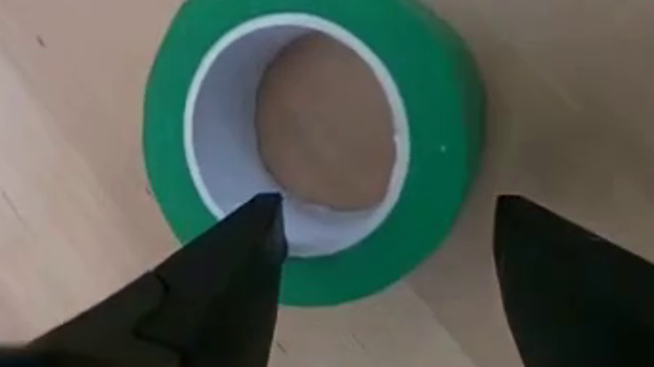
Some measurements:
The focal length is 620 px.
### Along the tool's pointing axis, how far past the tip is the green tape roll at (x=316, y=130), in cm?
About 2.2 centimeters.

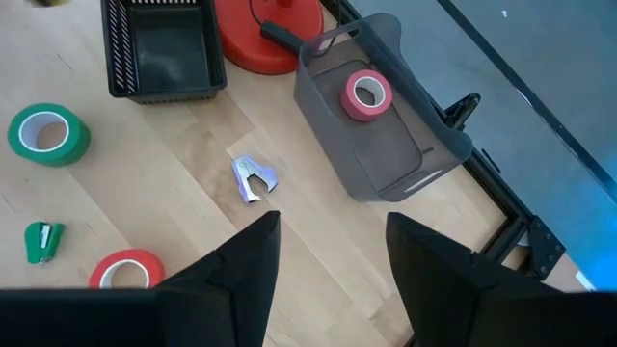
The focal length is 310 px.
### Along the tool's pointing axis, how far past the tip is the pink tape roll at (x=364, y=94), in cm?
About 32.9 centimeters.

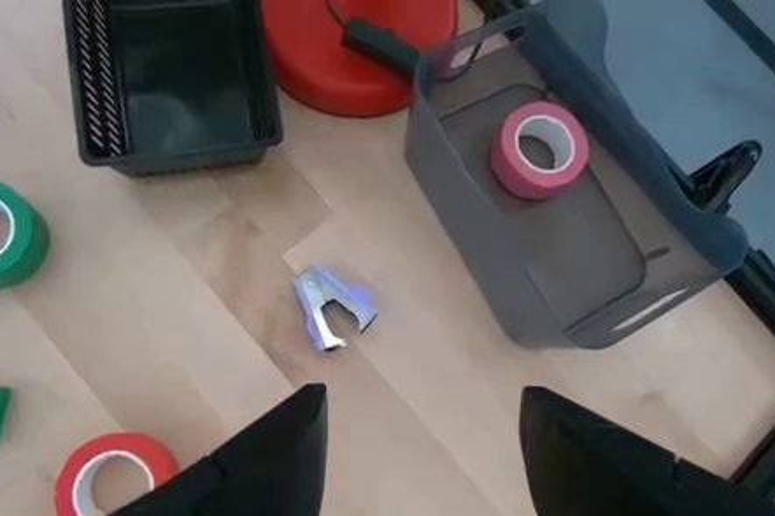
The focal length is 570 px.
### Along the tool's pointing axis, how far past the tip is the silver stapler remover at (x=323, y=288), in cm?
About 24.7 centimeters.

